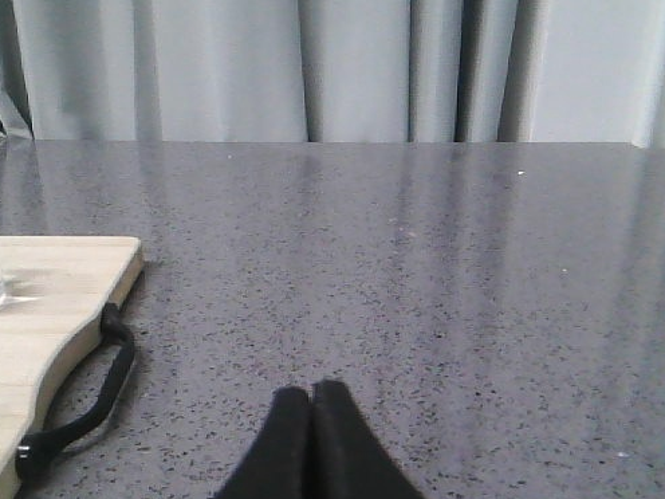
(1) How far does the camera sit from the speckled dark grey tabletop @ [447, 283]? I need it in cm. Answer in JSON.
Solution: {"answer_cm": 39.0}
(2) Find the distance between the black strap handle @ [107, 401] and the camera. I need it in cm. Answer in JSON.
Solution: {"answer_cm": 26.0}
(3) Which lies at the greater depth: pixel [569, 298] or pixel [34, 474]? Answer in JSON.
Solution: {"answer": "pixel [569, 298]"}
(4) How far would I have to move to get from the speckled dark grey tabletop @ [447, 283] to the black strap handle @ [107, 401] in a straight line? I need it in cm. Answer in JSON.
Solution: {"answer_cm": 20.8}
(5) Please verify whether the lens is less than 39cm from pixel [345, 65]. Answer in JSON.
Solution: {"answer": false}
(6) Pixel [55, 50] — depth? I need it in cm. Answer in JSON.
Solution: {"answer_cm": 66.7}
